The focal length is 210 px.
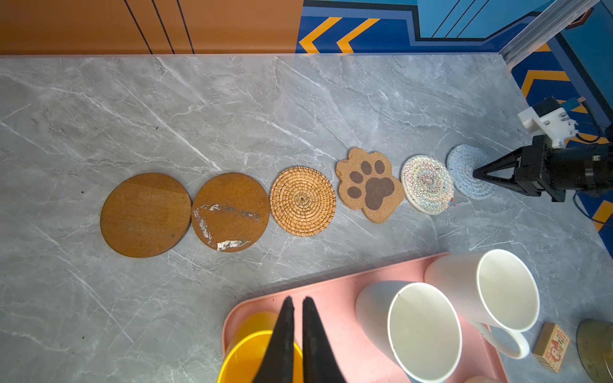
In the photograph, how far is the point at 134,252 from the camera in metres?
0.28

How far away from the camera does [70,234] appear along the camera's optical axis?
0.28 m

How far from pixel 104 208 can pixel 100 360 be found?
0.17 metres

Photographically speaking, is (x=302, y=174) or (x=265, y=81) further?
(x=265, y=81)

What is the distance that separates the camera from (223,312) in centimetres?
28.3

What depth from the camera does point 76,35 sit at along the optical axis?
13.72 inches

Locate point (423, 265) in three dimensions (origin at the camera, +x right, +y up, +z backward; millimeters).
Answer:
(200, -116, -345)

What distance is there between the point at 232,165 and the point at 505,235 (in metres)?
0.50

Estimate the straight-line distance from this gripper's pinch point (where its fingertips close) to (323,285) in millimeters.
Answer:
232

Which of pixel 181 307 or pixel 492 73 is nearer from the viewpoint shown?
pixel 181 307

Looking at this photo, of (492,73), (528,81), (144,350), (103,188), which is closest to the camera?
(144,350)

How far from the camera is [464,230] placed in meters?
0.38

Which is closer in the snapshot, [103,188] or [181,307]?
[181,307]

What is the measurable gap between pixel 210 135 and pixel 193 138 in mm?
26

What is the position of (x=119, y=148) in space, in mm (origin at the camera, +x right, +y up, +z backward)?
(-266, 54, -320)

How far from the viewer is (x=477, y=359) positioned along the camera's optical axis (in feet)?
1.04

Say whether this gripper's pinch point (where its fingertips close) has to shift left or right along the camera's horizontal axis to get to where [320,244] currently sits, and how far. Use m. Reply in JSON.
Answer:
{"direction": "right", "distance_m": 0.034}

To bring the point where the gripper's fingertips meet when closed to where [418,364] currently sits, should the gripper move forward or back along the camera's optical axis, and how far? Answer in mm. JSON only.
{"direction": "forward", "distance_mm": 126}

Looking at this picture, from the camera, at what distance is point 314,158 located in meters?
0.37

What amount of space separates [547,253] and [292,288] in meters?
0.48

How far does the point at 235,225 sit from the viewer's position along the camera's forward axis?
30.5cm

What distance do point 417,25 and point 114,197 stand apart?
63.2cm

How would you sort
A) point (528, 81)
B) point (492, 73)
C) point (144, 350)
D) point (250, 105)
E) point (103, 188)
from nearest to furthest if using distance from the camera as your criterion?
1. point (144, 350)
2. point (103, 188)
3. point (250, 105)
4. point (492, 73)
5. point (528, 81)

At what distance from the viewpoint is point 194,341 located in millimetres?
268

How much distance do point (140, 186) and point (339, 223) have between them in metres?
0.29

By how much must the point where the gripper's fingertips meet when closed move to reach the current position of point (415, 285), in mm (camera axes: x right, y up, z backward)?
(126, -48, -137)

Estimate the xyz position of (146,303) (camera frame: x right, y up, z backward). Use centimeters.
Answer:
(-19.2, -13.6, -27.1)
